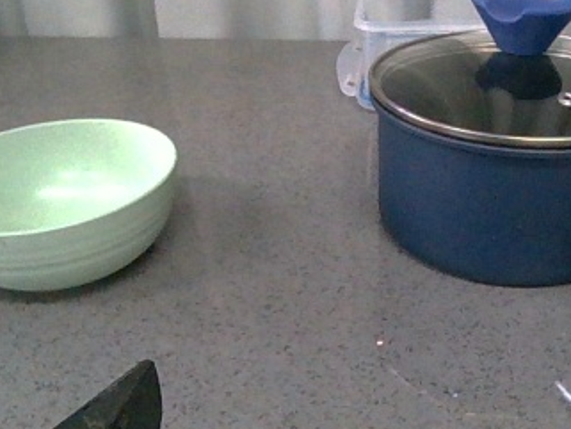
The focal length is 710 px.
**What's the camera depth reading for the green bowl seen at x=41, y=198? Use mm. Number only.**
460

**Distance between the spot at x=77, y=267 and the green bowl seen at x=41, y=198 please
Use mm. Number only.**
104

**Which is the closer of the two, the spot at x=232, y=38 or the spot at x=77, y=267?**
spot at x=77, y=267

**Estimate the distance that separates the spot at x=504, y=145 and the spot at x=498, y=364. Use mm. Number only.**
104

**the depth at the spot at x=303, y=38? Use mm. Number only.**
818

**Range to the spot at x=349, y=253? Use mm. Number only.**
413

